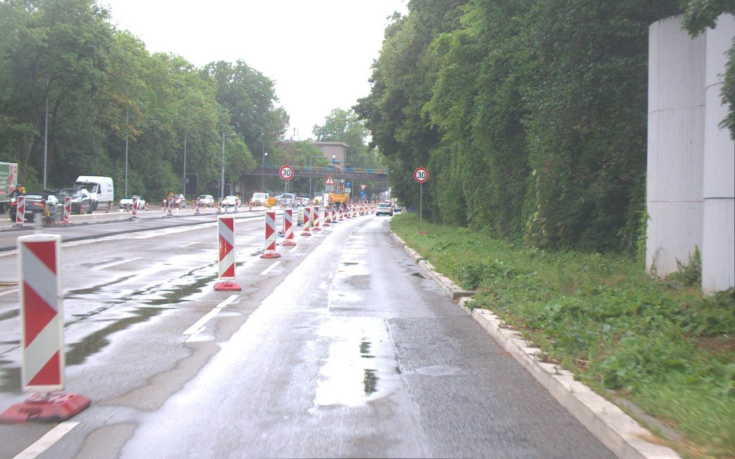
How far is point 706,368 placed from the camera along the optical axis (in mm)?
10840

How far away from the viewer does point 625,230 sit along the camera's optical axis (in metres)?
32.1

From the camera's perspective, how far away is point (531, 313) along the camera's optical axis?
52.7 ft

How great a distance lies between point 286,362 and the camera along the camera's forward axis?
12.7m

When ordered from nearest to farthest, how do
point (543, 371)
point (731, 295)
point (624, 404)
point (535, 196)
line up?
1. point (624, 404)
2. point (543, 371)
3. point (731, 295)
4. point (535, 196)

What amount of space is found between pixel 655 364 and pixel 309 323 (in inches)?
300

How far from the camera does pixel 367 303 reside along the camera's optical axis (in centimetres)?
1970

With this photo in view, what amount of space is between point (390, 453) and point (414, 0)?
188 ft

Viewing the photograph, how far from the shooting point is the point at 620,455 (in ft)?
26.4

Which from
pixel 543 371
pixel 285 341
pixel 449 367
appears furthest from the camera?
pixel 285 341

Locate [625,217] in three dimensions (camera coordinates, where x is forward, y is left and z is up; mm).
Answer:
(31999, -6356, 176)

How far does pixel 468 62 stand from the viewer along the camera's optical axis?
39.4m

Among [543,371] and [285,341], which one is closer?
[543,371]

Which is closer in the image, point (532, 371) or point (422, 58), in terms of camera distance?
point (532, 371)

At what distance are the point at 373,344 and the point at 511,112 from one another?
2347 cm

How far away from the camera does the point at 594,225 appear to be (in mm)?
32822

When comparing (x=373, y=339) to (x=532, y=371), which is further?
(x=373, y=339)

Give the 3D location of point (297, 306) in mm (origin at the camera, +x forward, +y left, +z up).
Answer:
(18958, 983, -1173)

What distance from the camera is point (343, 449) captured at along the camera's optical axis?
325 inches

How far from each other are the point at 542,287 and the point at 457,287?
3.80m

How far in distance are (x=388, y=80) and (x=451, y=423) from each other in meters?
70.2

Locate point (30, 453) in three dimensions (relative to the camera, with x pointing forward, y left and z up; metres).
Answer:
(8.49, 2.16, -1.47)

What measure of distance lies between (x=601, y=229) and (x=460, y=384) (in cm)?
2139
